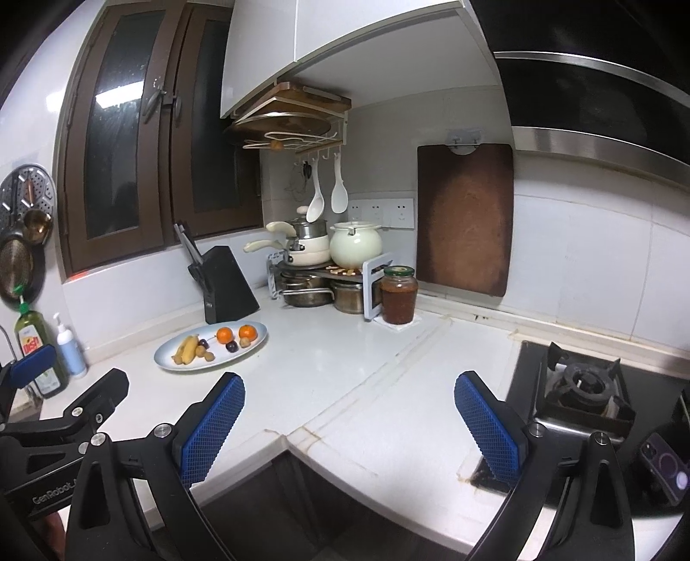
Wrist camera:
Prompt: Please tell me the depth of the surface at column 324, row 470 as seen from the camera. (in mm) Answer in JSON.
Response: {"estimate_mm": 309}

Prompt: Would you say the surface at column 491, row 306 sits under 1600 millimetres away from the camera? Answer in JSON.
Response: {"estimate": true}

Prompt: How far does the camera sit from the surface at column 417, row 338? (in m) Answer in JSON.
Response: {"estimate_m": 0.642}

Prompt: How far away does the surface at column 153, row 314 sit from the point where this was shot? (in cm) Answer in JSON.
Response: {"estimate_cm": 65.7}

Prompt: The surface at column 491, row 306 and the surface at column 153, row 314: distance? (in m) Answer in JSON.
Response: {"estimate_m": 1.001}

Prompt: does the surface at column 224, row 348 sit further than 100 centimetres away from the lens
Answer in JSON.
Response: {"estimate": false}

